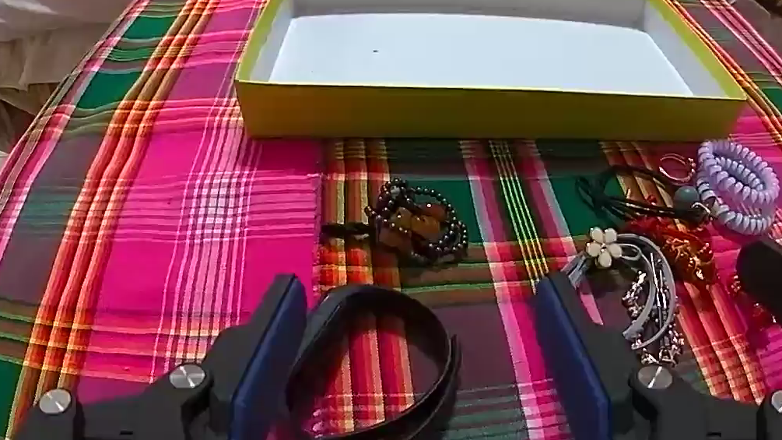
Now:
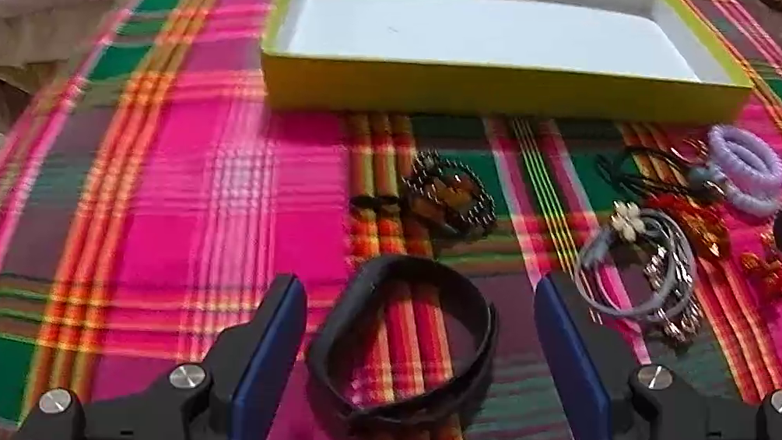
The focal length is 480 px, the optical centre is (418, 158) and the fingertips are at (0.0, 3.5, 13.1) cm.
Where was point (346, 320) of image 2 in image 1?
[307, 351]
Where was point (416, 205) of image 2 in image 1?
[382, 234]
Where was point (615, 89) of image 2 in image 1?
[600, 107]
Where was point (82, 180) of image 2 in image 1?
[69, 206]
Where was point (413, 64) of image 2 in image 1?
[391, 88]
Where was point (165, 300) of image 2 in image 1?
[141, 326]
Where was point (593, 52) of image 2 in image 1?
[580, 69]
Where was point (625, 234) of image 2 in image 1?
[600, 261]
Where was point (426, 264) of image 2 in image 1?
[390, 294]
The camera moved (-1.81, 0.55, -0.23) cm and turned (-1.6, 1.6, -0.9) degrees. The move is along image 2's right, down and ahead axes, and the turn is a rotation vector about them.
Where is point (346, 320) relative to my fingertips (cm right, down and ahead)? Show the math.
Same point in image 1: (307, 351)
Lens distortion: too large to triangulate
Depth by eye ≈ 14.7 cm
Right of the camera ≈ -2.3 cm
Down from the camera ≈ 5.2 cm
Offset = (right, down, depth) - fingertips = (-2.3, 5.2, 14.7) - (0.0, 3.5, 13.1) = (-2.3, 1.7, 1.6) cm
Between the fingers? no
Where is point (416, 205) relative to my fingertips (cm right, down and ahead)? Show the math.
Same point in image 1: (382, 234)
Lens distortion: small
Without the rotation = (382, 234) rotated by (1.6, -1.6, 0.9) degrees = (368, 220)
Disparity in x = 368 - 416 = -48 px
Pixels from centre = 368 - 418 = -50 px
Depth = (focal length × move right - pixels from centre × move ahead) / disparity = (480 × (-1.81) - (-50) × (-0.23)) / (-48) = (-868.8 - 11.5) / (-48) = -880.3 / (-48) = 18.3 cm
Right of the camera = (x - centre x) × depth / focal length = (416 - 418) × 18.3 / 480 = -0.1 cm
Down from the camera = (y - centre y) × depth / focal length = (205 - 158) × 18.3 / 480 = 1.8 cm
Offset = (right, down, depth) - fingertips = (-0.1, 1.8, 18.3) - (0.0, 3.5, 13.1) = (-0.1, -1.7, 5.2) cm
Between the fingers? no
